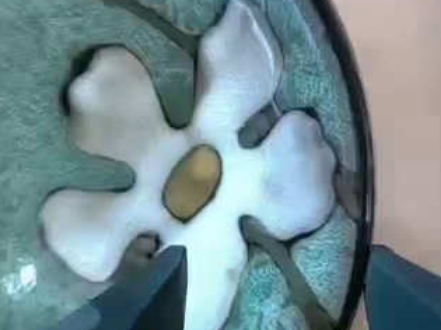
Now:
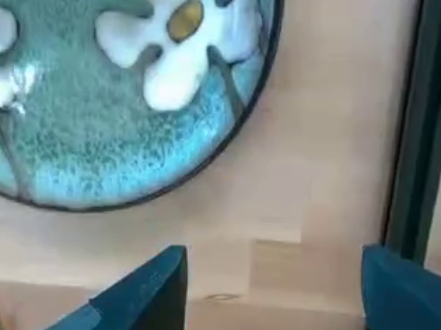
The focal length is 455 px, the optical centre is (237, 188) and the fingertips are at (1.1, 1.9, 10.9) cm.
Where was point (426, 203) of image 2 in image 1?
out of view
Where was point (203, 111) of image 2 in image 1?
out of view
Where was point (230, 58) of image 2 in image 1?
[285, 231]
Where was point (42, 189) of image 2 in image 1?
out of view
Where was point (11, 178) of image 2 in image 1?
out of view
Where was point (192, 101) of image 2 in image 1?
[228, 320]
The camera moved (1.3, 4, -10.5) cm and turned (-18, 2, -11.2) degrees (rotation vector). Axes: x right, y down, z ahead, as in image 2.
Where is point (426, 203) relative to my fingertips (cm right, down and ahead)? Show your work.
Match in image 1: out of view, so can't triangulate
Depth by eye ≈ 23.4 cm
Right of the camera = (x - centre x) · depth / focal length = (426 - 237) · 23.4 / 455 = 9.7 cm
Down from the camera = (y - centre y) · depth / focal length = (203 - 188) · 23.4 / 455 = 0.8 cm
Offset = (right, down, depth) - fingertips = (9.7, 0.8, 23.4) - (1.1, 1.9, 10.9) = (8.6, -1.1, 12.5) cm
Between the fingers? no
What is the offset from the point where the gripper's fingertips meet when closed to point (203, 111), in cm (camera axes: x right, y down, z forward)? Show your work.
Match in image 1: out of view, so can't triangulate
Depth by eye ≈ 22.9 cm
Right of the camera = (x - centre x) · depth / focal length = (203 - 237) · 22.9 / 455 = -1.7 cm
Down from the camera = (y - centre y) · depth / focal length = (111 - 188) · 22.9 / 455 = -3.9 cm
Offset = (right, down, depth) - fingertips = (-1.7, -3.9, 22.9) - (1.1, 1.9, 10.9) = (-2.8, -5.8, 12.0) cm
Between the fingers? no
